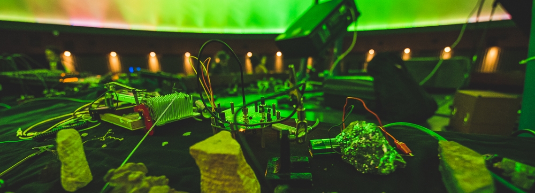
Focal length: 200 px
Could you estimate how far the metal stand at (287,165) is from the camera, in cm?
About 33.4 cm from the camera.
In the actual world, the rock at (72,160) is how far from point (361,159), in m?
approx 0.468 m
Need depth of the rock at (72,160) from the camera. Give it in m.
Roughly 0.311 m from the viewpoint.
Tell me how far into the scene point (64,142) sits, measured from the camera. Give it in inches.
It's about 11.7 in away.
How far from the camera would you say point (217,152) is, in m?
0.270 m or so.
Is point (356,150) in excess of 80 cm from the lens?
no
